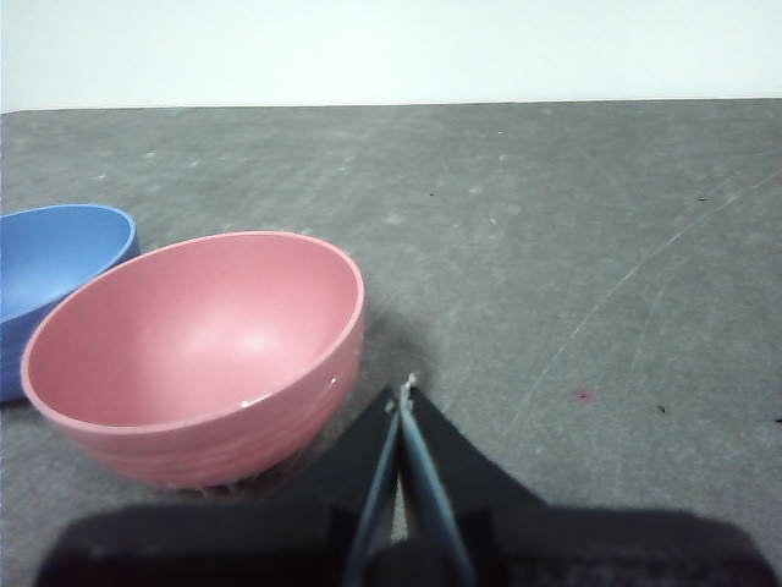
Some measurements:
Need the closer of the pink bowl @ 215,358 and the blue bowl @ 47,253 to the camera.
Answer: the pink bowl
